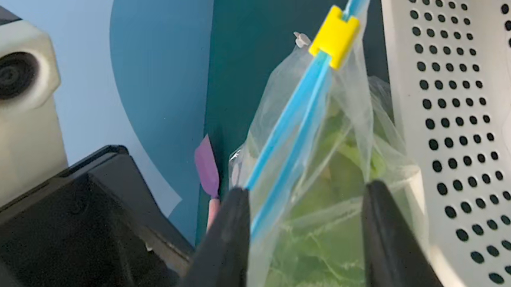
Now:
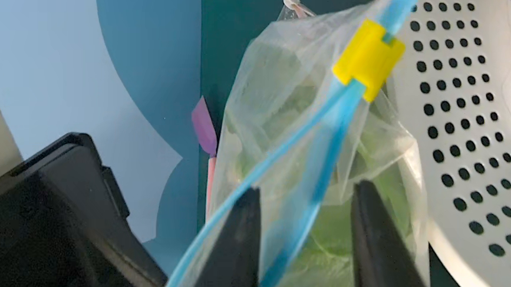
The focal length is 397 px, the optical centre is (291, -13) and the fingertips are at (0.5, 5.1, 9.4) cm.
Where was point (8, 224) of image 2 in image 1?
[58, 219]
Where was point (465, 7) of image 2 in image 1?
[467, 52]
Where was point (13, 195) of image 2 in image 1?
[64, 192]
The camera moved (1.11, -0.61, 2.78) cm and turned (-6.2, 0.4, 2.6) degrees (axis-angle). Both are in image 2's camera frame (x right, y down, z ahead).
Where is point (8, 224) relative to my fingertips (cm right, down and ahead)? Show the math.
Same point in image 1: (58, 219)
Lens distortion: small
Without the rotation = (58, 219) rotated by (6.2, -0.4, -2.6) degrees = (77, 175)
Shift in x = 77 - 8 = 69 px
Pixels from centre = 77 - 291 = -214 px
Depth = (focal length · move right - pixels from centre · move ahead) / shift = (397 · 1.11 - (-214) · 2.78) / 69 = (440.67 - (-594.92)) / 69 = 1035.59 / 69 = 15.0 cm
Right of the camera ≈ -10.7 cm
Down from the camera ≈ 8.4 cm
Offset = (right, down, depth) - fingertips = (-10.7, 8.4, 15.0) - (0.5, 5.1, 9.4) = (-11.2, 3.3, 5.6) cm
Between the fingers? no
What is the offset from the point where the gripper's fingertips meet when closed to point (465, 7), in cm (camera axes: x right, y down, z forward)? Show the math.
Same point in image 1: (467, 52)
Lens distortion: small
Without the rotation = (467, 52) rotated by (6.2, -0.4, -2.6) degrees = (464, 1)
Shift in y = 1 - 7 = -6 px, too small to triangulate
Depth by eye ≈ 26.7 cm
Right of the camera = (x - centre x) · depth / focal length = (465 - 291) · 26.7 / 397 = 11.7 cm
Down from the camera = (y - centre y) · depth / focal length = (7 - (-13)) · 26.7 / 397 = 1.3 cm
Offset = (right, down, depth) - fingertips = (11.7, 1.3, 26.7) - (0.5, 5.1, 9.4) = (11.2, -3.8, 17.3) cm
Between the fingers? no
